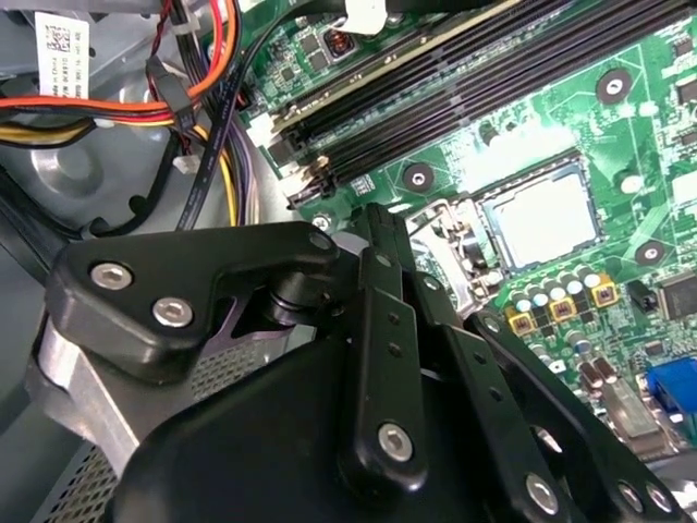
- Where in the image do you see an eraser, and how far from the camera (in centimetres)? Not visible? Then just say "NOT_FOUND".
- NOT_FOUND
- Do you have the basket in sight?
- No
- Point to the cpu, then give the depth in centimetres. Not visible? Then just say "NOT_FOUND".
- 541,218, 17.2 centimeters
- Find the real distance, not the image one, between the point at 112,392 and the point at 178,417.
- Roughly 1.3 centimeters
